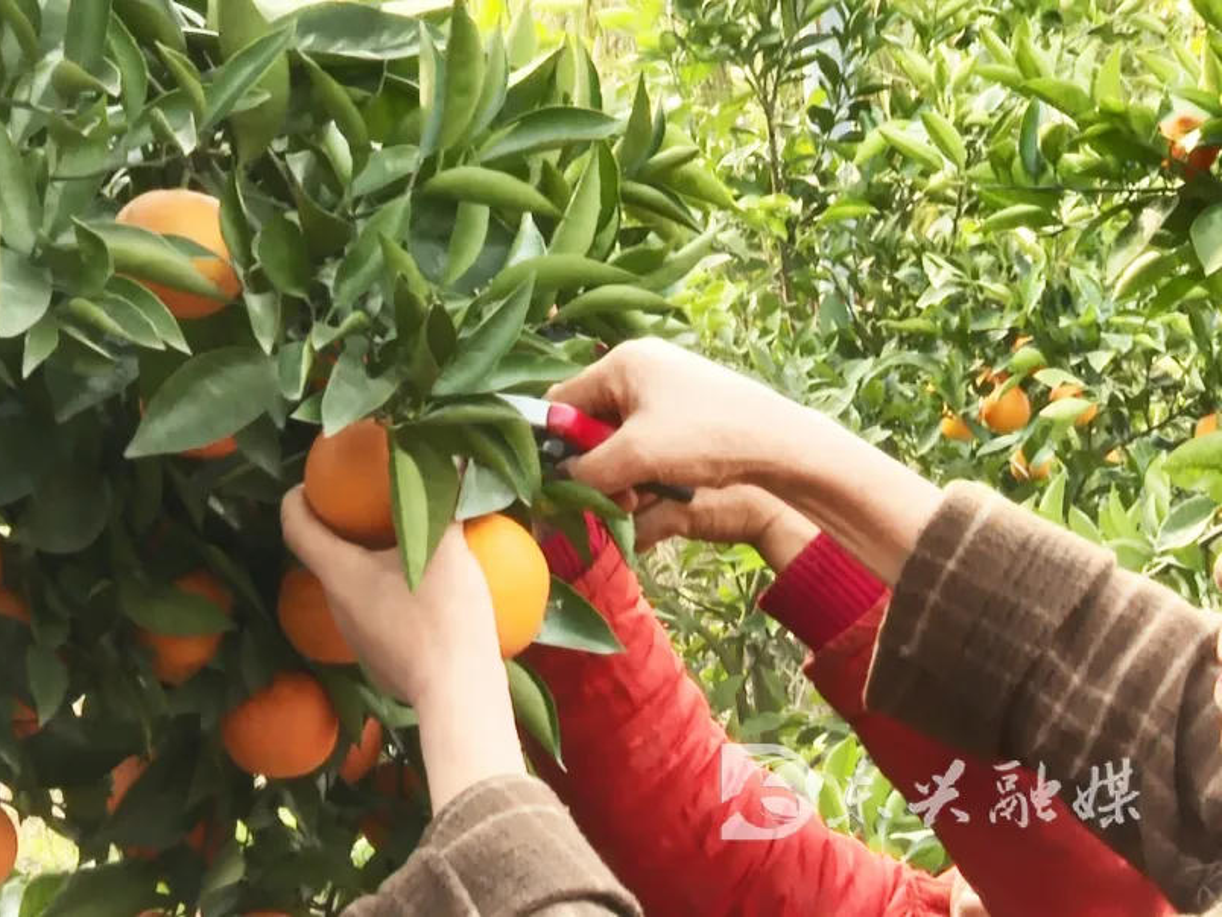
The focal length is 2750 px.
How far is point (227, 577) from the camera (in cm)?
154.7
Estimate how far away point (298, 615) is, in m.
1.544
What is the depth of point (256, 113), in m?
1.446
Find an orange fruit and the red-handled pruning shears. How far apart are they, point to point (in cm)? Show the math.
Orange fruit: pixel (511, 577), depth ~ 151.8 cm
Red-handled pruning shears: pixel (579, 435), depth ~ 162.8 cm
Offset across the image ~ 9.1 cm
Depth offset = 162.8 - 151.8 = 11.0 cm
Straight-line distance = sqrt(offset across the image**2 + depth offset**2) = sqrt(9.1**2 + 11.0**2) = 14.3 cm
